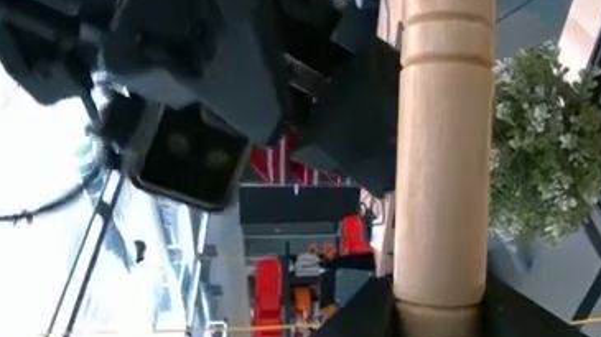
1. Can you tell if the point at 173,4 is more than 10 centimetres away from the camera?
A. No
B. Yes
B
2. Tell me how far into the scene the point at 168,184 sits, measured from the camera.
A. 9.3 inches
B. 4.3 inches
A
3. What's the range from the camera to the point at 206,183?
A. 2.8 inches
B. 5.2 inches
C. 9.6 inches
C
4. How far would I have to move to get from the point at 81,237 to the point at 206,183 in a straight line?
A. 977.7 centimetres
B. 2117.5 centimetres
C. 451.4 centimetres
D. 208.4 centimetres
C
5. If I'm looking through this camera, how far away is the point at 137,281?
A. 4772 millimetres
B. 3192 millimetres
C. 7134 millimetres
A
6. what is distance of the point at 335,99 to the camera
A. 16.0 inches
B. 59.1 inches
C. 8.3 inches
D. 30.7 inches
C
